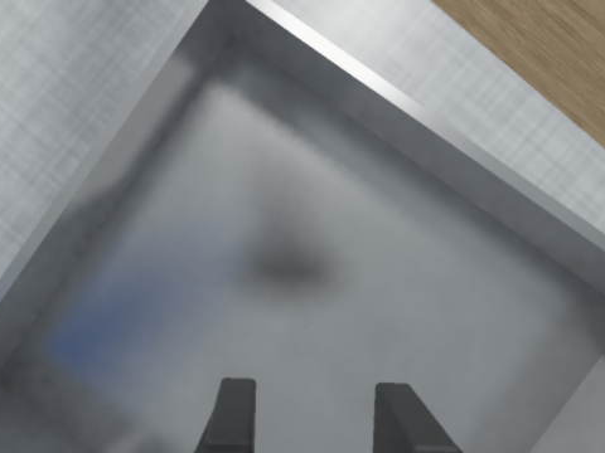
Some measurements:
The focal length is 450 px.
(1) Is the separation between the tray at (x=300, y=276) and the camera under 30 cm?
Options: No | Yes
Solution: Yes
(2) Is the separation between the spot at pixel (x=599, y=220) and the camera under 40 cm?
Options: No | Yes
Solution: Yes
(3) Is the separation between the spot at pixel (x=435, y=105) and the camera under 34 cm?
Options: No | Yes
Solution: Yes
(4) Is the separation between the spot at pixel (x=233, y=288) and the camera under 43 cm?
Options: No | Yes
Solution: Yes
(5) Is the separation between the spot at pixel (x=526, y=292) and the camera under 48 cm?
Options: Yes | No
Solution: Yes
(6) Is the separation between the spot at pixel (x=3, y=37) and the camera under 40 cm?
Options: Yes | No
Solution: Yes
(7) Range to the spot at pixel (x=601, y=27)?
Options: 95.9 cm | 305.2 cm | 171.1 cm | 53.8 cm
Solution: 95.9 cm
(8) What's the z-distance of the spot at pixel (x=396, y=339) from the camera?
Options: 21.7 cm | 13.0 cm
Solution: 21.7 cm
